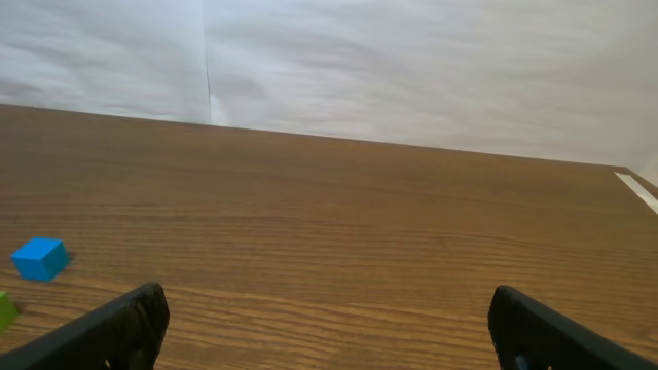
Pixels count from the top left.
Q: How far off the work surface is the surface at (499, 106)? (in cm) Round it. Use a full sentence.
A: The surface at (499, 106) is 9 centimetres above the work surface.
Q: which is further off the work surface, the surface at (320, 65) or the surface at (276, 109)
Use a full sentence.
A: The one that's higher is the surface at (320, 65).
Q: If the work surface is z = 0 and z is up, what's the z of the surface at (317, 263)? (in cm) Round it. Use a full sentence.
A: Relative to the work surface, the height of the surface at (317, 263) is 0 centimetres.
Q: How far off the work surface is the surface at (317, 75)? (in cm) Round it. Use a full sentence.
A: Relative to the work surface, the height of the surface at (317, 75) is 11 centimetres.
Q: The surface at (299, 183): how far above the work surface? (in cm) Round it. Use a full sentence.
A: The surface at (299, 183) is 0 centimetres above the work surface.
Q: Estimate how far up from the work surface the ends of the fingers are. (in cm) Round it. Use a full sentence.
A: The tool tip's height over the work surface is 17 centimetres.
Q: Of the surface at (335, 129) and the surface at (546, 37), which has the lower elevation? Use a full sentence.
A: Of the surface at (335, 129) and the surface at (546, 37), the surface at (335, 129) is lower.
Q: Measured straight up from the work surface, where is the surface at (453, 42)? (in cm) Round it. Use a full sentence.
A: Measured up from the work surface, the surface at (453, 42) is at 19 centimetres.
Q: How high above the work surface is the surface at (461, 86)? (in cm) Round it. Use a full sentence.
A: Relative to the work surface, the height of the surface at (461, 86) is 12 centimetres.
